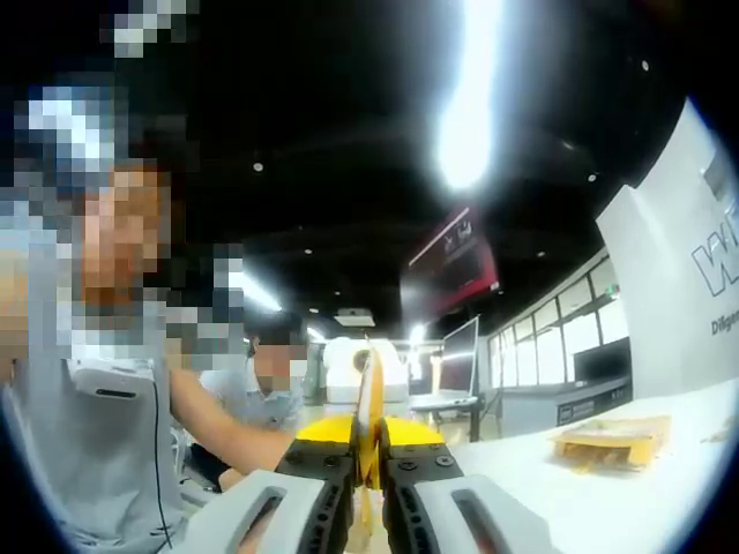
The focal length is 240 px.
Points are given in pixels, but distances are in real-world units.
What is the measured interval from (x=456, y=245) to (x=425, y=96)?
1.52 metres

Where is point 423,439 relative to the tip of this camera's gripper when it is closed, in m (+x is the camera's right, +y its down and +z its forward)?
(0.008, 0.000, -0.042)

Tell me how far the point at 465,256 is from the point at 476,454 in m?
0.64

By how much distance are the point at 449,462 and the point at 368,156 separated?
93.10 inches

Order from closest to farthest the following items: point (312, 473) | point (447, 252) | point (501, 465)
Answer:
1. point (312, 473)
2. point (501, 465)
3. point (447, 252)

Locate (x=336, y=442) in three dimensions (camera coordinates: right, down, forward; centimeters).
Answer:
(-1.4, 5.5, 8.2)

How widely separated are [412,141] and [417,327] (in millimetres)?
1683

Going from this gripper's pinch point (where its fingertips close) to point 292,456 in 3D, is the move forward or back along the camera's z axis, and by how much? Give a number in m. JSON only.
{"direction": "back", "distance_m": 0.057}

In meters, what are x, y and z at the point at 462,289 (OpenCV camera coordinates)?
(0.311, -0.041, 0.824)

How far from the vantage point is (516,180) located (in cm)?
209.5

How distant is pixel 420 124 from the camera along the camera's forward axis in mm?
1652

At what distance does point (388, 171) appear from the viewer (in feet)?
6.99

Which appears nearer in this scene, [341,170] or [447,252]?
[447,252]

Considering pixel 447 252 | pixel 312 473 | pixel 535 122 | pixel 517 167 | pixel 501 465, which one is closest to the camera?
pixel 312 473

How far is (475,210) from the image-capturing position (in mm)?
771

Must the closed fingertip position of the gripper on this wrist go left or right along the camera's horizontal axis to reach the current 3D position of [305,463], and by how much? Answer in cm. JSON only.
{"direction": "left", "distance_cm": 3.5}

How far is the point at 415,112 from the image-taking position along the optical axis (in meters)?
1.55

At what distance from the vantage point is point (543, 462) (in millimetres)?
334

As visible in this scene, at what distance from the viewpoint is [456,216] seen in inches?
34.21

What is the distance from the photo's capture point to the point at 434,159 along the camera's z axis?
78.28 inches

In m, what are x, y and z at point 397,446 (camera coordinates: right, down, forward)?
(0.009, 0.055, 0.081)

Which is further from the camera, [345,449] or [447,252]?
[447,252]

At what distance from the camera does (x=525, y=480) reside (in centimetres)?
27.7

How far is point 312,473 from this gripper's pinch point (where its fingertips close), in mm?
73

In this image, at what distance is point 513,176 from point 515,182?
4.16 inches

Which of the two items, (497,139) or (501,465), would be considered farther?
(497,139)

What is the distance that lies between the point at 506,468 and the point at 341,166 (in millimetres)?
2439
